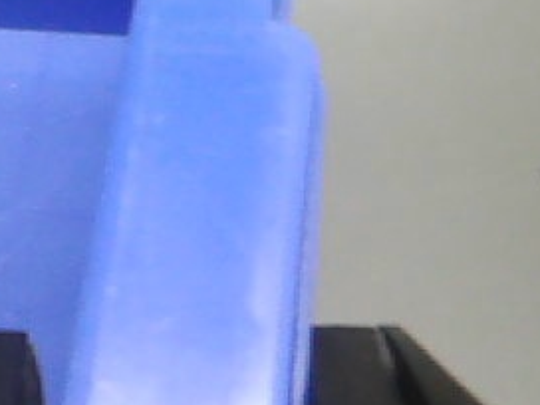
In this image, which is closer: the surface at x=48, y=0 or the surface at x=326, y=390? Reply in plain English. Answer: The surface at x=326, y=390 is nearer the lens.
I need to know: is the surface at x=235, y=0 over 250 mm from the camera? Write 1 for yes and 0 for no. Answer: 0
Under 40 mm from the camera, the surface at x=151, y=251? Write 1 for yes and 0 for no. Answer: 0
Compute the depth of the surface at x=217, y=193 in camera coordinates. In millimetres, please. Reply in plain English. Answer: Estimated at 104 mm.
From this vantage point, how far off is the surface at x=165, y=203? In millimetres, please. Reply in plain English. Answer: Estimated at 103 mm.
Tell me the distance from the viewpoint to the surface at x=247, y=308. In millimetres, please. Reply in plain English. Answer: About 98 mm from the camera.
